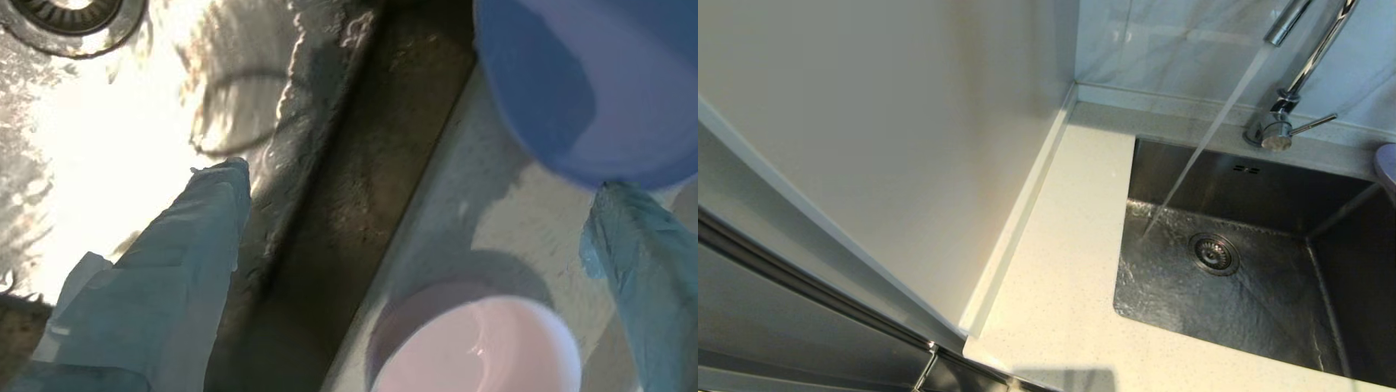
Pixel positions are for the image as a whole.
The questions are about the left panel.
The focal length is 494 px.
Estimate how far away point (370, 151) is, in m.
0.374
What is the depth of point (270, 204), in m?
0.472
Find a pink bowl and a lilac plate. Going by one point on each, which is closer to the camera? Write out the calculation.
Pink bowl: at (476, 383), depth: about 30.9 cm
Lilac plate: at (647, 53), depth: about 26.0 cm
Depths: 26.0 < 30.9
Closer: lilac plate
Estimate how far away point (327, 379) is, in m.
0.291
